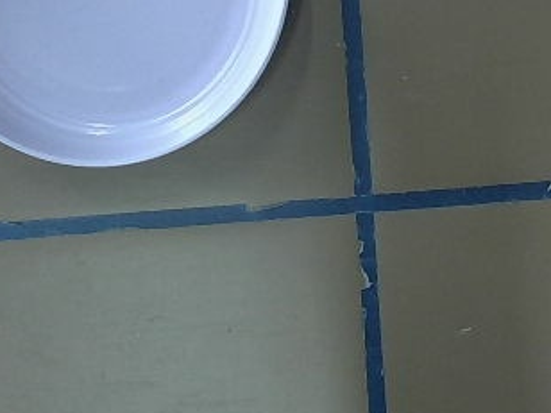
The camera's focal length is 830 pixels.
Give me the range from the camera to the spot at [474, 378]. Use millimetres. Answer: 458 mm
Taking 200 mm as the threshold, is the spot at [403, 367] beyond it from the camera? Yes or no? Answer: yes
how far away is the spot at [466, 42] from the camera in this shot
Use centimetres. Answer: 44.5 cm
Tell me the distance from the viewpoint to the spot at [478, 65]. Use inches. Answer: 17.5 in
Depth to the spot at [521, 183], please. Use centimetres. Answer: 44.9 cm
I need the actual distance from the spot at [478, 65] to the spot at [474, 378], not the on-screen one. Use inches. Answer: 6.8 in
